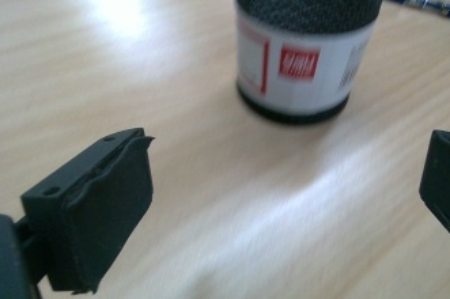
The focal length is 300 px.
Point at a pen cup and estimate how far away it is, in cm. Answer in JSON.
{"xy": [305, 21], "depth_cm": 14.7}
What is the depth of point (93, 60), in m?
0.228
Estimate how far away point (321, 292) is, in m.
0.139
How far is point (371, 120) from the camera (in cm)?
20.5
